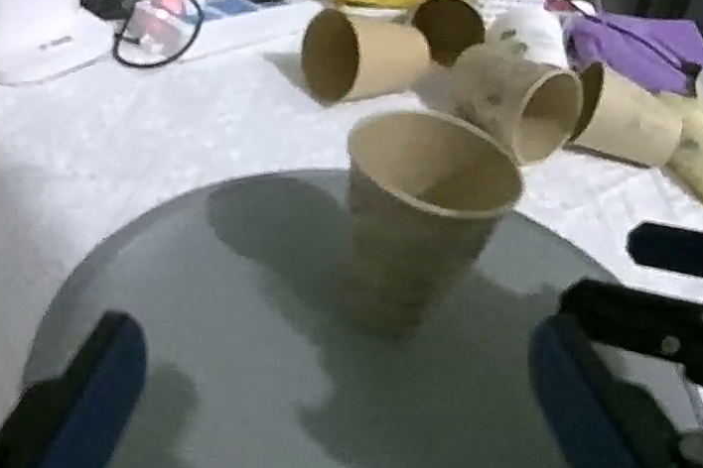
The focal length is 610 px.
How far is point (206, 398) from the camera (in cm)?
22.1
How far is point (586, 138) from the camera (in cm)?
43.0
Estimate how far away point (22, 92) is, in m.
0.376
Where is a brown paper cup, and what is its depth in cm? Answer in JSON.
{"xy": [394, 60], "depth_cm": 43.2}
